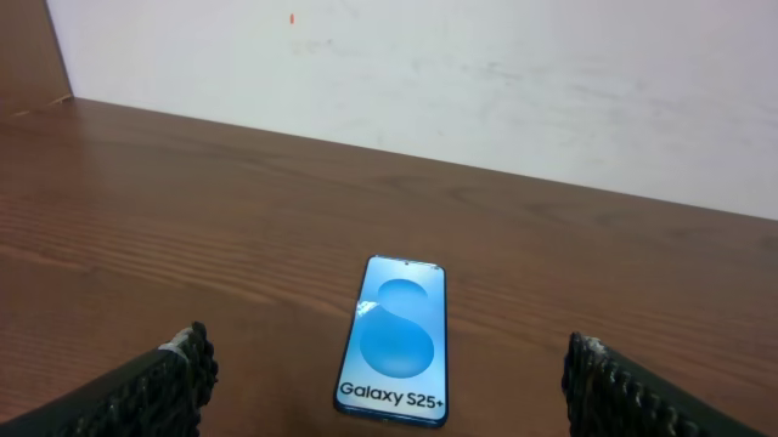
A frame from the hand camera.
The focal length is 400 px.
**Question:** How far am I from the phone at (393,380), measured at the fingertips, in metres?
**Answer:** 0.188

